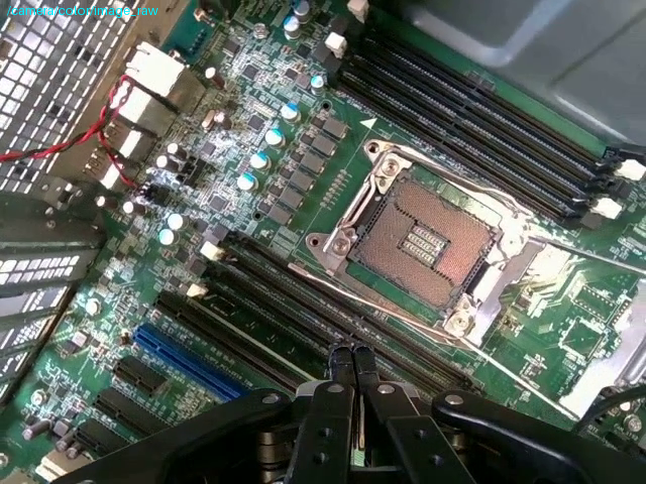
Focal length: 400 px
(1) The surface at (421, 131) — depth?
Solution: roughly 19.4 cm
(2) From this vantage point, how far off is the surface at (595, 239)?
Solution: roughly 19.4 cm
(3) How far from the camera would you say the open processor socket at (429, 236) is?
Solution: roughly 19.8 cm
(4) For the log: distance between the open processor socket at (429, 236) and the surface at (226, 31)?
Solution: roughly 14.9 cm
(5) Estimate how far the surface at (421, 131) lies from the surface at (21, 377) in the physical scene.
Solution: roughly 24.7 cm
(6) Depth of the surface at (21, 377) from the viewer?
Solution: roughly 21.2 cm
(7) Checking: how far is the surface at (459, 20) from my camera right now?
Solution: roughly 18.3 cm
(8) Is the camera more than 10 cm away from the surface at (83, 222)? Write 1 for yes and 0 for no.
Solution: 1
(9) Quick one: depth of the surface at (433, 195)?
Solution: roughly 19.7 cm
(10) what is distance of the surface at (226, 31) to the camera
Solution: roughly 20.6 cm
